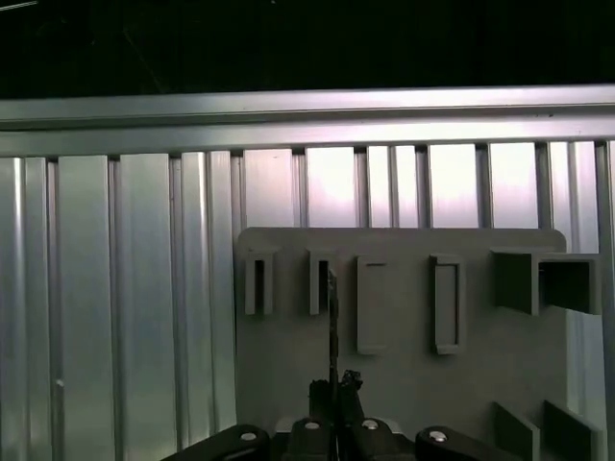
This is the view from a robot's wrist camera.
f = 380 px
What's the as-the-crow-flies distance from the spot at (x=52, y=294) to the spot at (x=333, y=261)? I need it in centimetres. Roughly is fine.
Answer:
18cm
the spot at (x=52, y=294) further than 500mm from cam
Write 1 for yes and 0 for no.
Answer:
0
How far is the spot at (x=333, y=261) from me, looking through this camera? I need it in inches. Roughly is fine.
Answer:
9in
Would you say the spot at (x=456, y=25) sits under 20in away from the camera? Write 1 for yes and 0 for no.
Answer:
0
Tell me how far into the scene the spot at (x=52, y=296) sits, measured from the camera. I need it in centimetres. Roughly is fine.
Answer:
24cm
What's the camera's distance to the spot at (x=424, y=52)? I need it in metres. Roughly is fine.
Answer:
1.02m
